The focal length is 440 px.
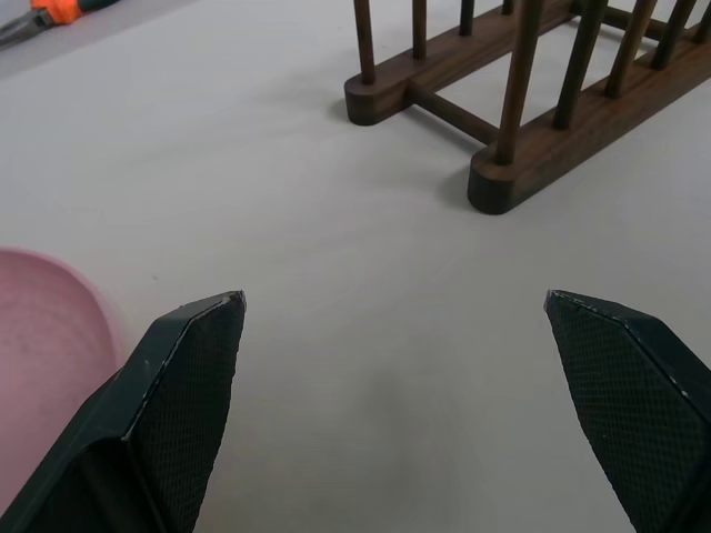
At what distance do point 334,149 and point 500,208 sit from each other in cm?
9.7

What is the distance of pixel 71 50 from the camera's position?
1.235 feet

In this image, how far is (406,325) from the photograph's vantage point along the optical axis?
0.531ft

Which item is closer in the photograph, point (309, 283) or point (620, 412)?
point (620, 412)

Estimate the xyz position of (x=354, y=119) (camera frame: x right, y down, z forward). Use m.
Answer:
(-0.001, -0.087, 0.255)

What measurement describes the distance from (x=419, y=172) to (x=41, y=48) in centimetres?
38.5

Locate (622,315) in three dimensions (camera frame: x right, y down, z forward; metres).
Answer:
(0.048, 0.008, 0.078)

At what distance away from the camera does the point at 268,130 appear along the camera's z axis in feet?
0.848

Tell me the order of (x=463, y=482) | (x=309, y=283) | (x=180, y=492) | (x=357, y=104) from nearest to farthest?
(x=180, y=492), (x=463, y=482), (x=309, y=283), (x=357, y=104)

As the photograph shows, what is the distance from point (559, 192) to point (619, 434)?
153mm

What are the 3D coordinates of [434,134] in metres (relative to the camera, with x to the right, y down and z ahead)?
(0.043, -0.074, 0.241)

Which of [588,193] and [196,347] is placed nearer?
[196,347]

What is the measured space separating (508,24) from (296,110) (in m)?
0.151

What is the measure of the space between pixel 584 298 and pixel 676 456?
3.8 cm

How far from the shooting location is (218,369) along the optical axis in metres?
0.084

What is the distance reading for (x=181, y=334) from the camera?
0.072 meters

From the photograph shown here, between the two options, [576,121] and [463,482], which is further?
[576,121]

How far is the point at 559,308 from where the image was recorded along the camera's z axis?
0.098 metres

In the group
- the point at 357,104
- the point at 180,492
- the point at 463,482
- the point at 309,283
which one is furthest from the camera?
the point at 357,104

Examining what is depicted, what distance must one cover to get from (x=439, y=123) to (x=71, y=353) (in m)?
0.210

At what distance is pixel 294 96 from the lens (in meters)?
0.280

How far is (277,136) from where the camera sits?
0.835 ft

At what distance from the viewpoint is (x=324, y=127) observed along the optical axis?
256 mm
